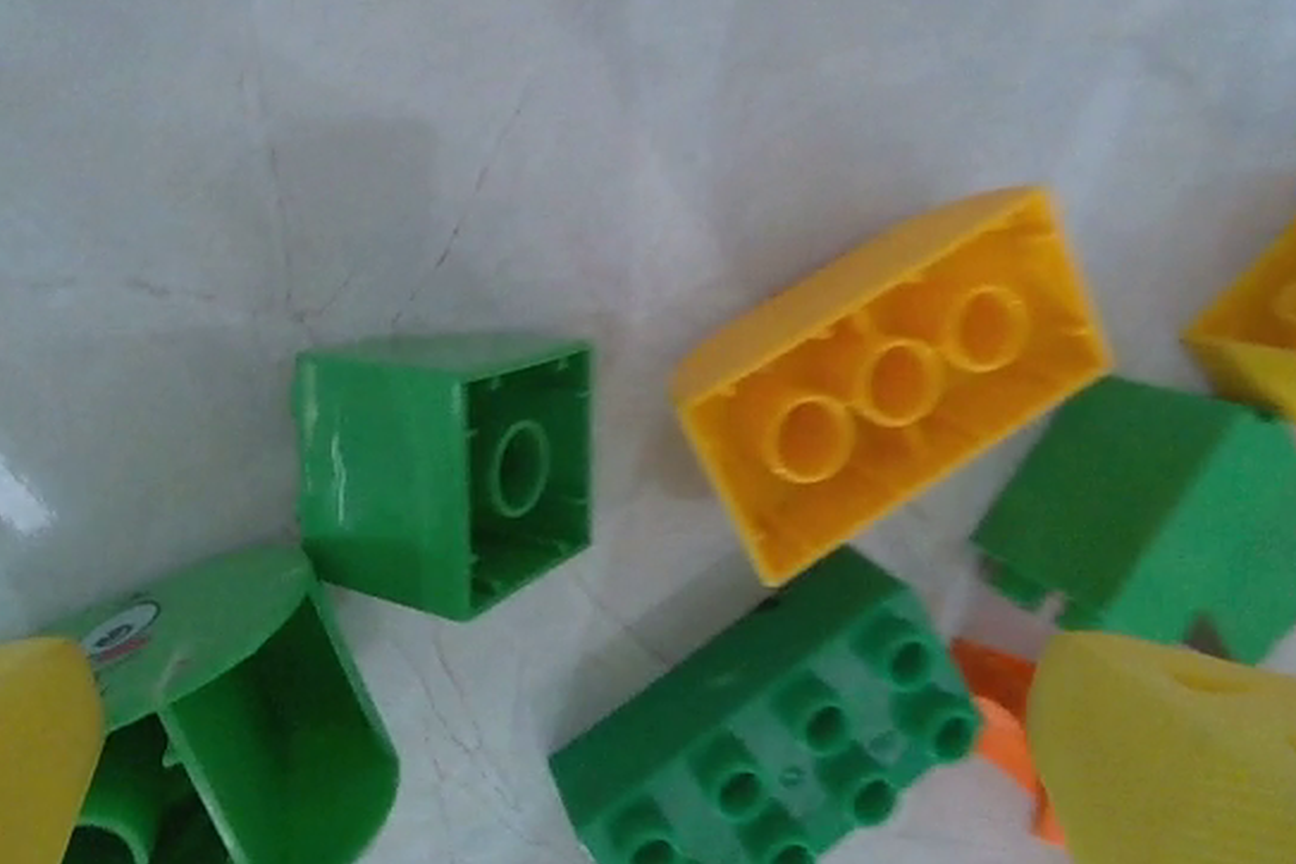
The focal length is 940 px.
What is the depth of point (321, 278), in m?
0.136
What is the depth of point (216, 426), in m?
0.136
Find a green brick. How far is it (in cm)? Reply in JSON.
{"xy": [1165, 509], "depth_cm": 14.1}
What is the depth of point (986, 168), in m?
0.158
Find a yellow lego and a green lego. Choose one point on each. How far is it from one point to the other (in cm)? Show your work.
Yellow lego: pixel (824, 406), depth: about 13.4 cm
Green lego: pixel (784, 741), depth: about 14.3 cm
Gap across the image: about 5.2 cm
Depth gap = 14.3 - 13.4 = 0.9 cm
Total distance = sqrt(gap across the image^2 + depth gap^2) = sqrt(5.2^2 + 0.9^2) = 5.3 cm
